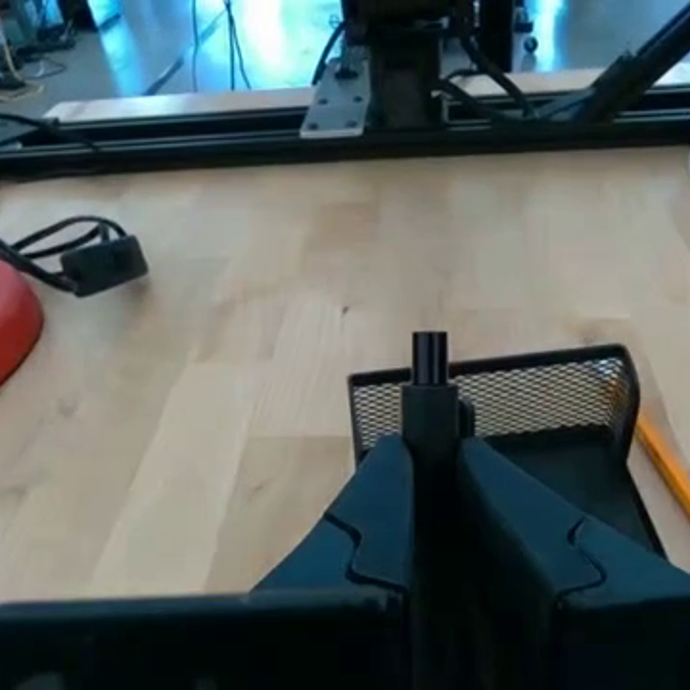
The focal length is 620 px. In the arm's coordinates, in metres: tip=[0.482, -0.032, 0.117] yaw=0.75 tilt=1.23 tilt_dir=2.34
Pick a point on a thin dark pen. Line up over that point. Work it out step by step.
Thin dark pen: pixel (426, 361)
Going straight down, the gripper lands at: (432, 459)
Gap right in the image ≈ 0.000 m
Gap up in the image ≈ 0.008 m
Image right, in the arm's axes = (cos(yaw), sin(yaw)) = (cos(0.75), sin(0.75)) = (0.732, 0.682)
Image up, in the arm's axes = (-sin(yaw), cos(yaw)) = (-0.682, 0.732)
Move = gap right × image right + gap up × image up = 0.000 × (0.732, 0.682) + 0.008 × (-0.682, 0.732) = (-0.005, 0.006) m
Goal = tip + move = (0.482, -0.032) + (-0.005, 0.006) = (0.477, -0.026) m
Length of the move = √((-0.005)² + 0.006²) = 0.008 m
Lined up already (within 0.02 m)? 0.008 < 0.02, so yes
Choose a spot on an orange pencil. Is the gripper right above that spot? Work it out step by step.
Orange pencil: pixel (679, 485)
Going straight down, the gripper lands at: (432, 459)
Gap right in the image ≈ 0.100 m
Gap up in the image ≈ 0.078 m, after correcting for the viewing angle (in raw pixels, the point is below the landing spot)
Image right, in the arm's axes = (cos(yaw), sin(yaw)) = (cos(0.75), sin(0.75)) = (0.732, 0.682)
Image up, in the arm's axes = (-sin(yaw), cos(yaw)) = (-0.682, 0.732)
Move = gap right × image right + gap up × image up = 0.100 × (0.732, 0.682) + 0.078 × (-0.682, 0.732) = (0.020, 0.125) m
Goal = tip + move = (0.482, -0.032) + (0.020, 0.125) = (0.502, 0.093) m
Length of the move = √(0.020² + 0.125²) = 0.127 m
Lined up (within 0.02 m)? 0.127 ≥ 0.02, so no
